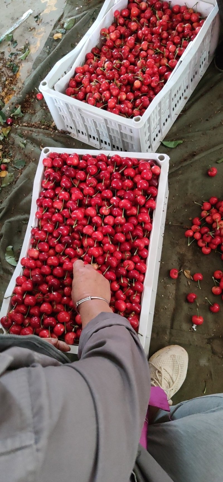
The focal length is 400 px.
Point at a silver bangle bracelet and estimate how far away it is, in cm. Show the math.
Pixel: (89, 300)
Endpoints: (75, 304), (104, 298)
Apparent size = √((104 - 75)² + (304 - 298)²) = 30 px
True size ≈ 6.2 cm
Depth = focal length × true size / apparent size = 400 × 6.2 / 30 = 82.7 cm
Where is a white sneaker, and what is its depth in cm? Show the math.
Pixel: (169, 369)
Endpoints: (169, 404), (172, 344)
Apparent size = √((172 - 169)² + (404 - 344)²) = 60 px
True size ≈ 17.2 cm
Depth = focal length × true size / apparent size = 400 × 17.2 / 60 = 114.7 cm
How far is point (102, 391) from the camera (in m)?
0.566
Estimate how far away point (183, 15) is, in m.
1.414
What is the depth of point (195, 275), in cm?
127.2
